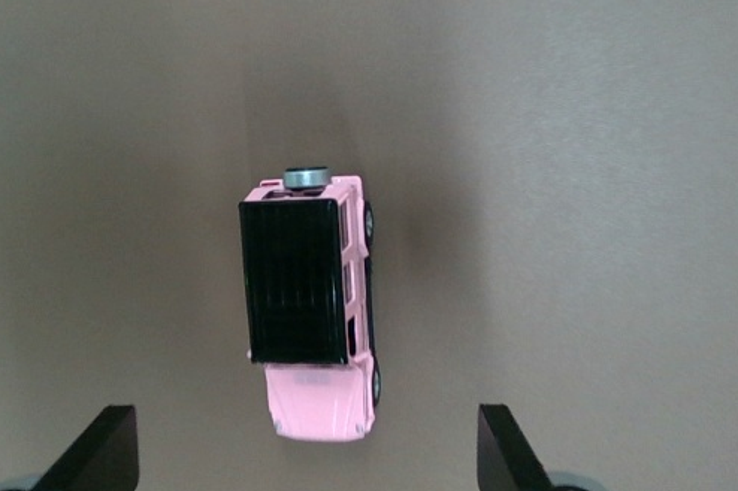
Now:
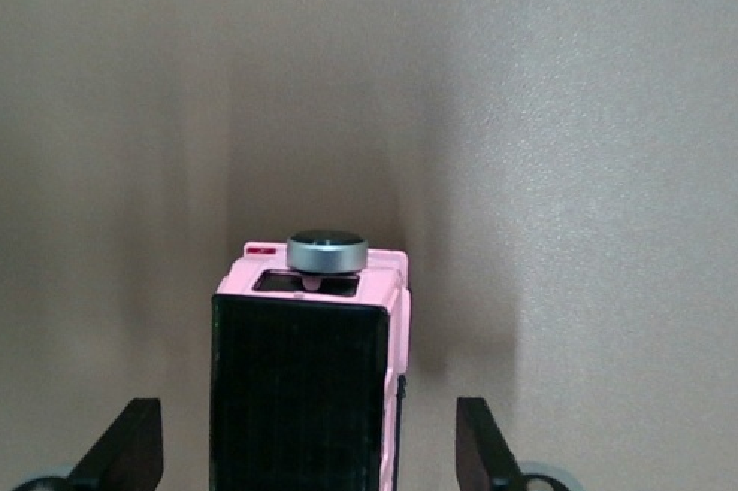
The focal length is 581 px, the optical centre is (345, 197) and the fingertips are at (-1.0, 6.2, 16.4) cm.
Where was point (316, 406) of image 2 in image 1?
[302, 258]
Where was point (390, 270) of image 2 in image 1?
[346, 185]
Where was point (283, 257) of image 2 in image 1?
[282, 184]
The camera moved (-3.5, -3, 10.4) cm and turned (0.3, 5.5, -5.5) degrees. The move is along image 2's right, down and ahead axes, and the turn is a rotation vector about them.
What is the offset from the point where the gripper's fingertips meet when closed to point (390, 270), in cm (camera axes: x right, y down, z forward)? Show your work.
Same point in image 1: (346, 185)
Lens distortion: small
Without the rotation = (346, 185) rotated by (-0.3, -5.5, 5.5) degrees = (291, 185)
Parallax in x = 291 - 390 = -99 px
Pixels from centre = 291 - 345 = -54 px
Depth = (focal length * move right - pixels from centre * move ahead) / parallax = (581 * (-3.5) - (-54) * 10.4) / (-99) = (-2033.5 - (-561.6)) / (-99) = -1471.9 / (-99) = 14.9 cm
Right of the camera = (x - centre x) * depth / focal length = (390 - 345) * 14.9 / 581 = 1.2 cm
Down from the camera = (y - centre y) * depth / focal length = (270 - 197) * 14.9 / 581 = 1.9 cm
From the fingertips = (right, down, depth) - fingertips = (1.2, 1.9, 14.9) - (-1.0, 6.2, 16.4) = (2.2, -4.3, -1.5) cm
If I closed now, would that point be between the fingertips? no
